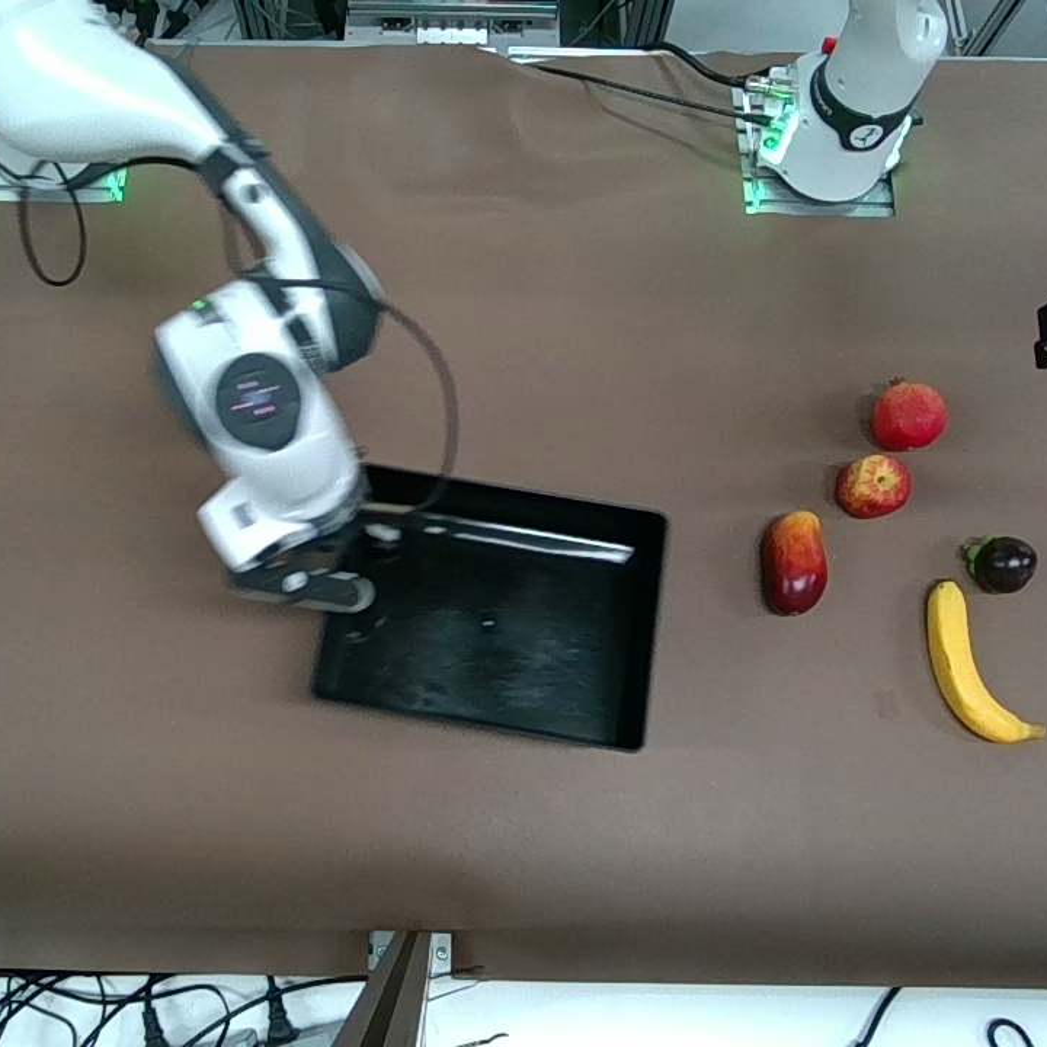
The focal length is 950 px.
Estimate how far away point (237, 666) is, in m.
1.057
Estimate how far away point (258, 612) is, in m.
1.073
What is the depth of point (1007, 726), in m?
1.003
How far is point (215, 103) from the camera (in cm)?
66.8
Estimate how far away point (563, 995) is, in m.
0.958
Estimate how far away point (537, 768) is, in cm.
102.2
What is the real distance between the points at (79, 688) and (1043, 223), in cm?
133.6
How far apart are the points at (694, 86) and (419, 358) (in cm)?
55.6
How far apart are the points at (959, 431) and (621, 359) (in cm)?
41.0
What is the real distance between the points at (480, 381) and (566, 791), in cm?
49.5
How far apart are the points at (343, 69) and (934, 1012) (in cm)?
133.2
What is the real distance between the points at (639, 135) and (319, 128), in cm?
43.2
